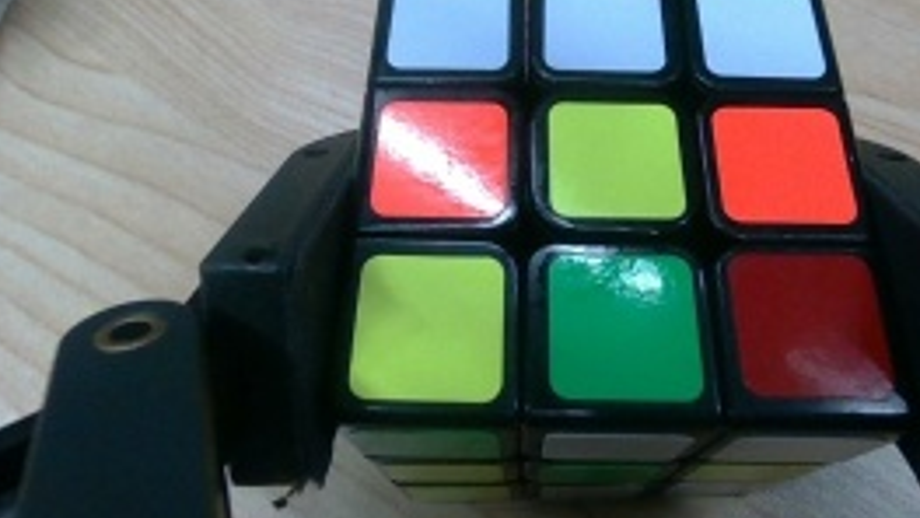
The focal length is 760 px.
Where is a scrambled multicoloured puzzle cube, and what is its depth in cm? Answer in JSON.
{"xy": [617, 341], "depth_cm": 6.7}
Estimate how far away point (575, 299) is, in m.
0.068
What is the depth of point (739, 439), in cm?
6.6
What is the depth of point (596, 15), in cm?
8.3
